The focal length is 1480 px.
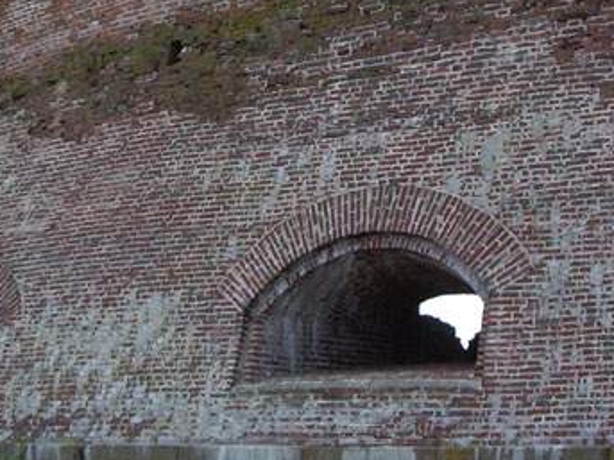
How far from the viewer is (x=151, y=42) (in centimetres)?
1272

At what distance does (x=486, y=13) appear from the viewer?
10840 mm

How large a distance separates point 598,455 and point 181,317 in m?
3.59

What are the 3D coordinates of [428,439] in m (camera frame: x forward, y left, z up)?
(9.97, -0.81, -1.39)

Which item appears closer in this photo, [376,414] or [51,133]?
[376,414]

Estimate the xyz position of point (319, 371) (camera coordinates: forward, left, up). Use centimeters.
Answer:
(1138, -9, -107)

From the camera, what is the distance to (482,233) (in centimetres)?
1026

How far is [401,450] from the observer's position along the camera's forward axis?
9971mm

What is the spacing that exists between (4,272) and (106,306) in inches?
54.2

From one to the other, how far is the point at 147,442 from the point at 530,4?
4310mm

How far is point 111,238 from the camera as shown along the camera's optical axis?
1216 cm

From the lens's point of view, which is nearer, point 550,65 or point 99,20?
point 550,65

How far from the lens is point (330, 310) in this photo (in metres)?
11.6

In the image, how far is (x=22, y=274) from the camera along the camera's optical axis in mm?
12711

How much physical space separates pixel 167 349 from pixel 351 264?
1.60 meters

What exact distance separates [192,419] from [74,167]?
2849 millimetres

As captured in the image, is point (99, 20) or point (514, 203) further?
point (99, 20)

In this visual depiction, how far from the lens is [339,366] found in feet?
38.1

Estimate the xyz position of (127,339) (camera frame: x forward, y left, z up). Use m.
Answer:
(11.70, 1.41, -0.86)

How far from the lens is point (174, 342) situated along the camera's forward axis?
37.5 ft

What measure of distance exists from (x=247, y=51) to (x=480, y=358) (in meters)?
3.40
